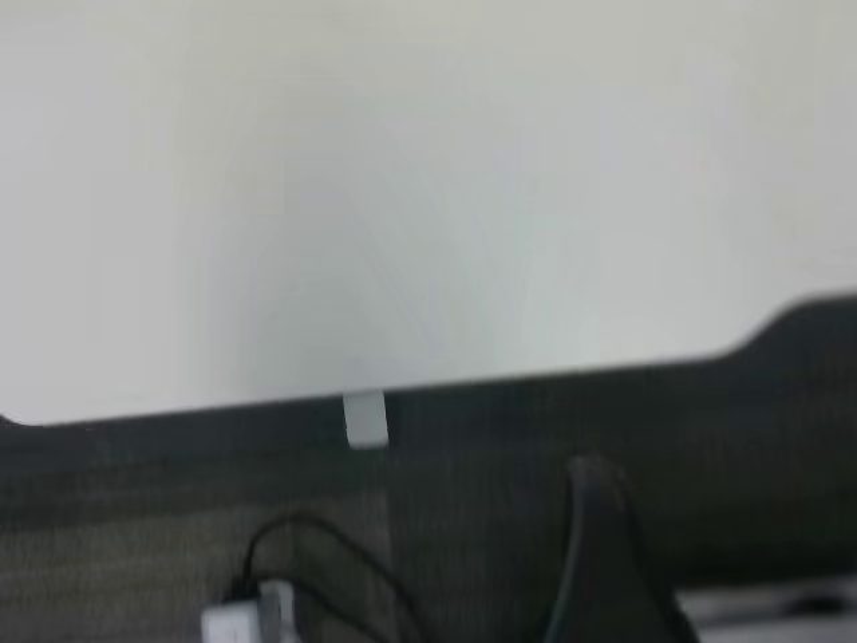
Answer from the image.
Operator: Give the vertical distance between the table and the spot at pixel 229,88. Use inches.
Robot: ~0.0 in
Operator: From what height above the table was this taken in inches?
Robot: ~18.2 in
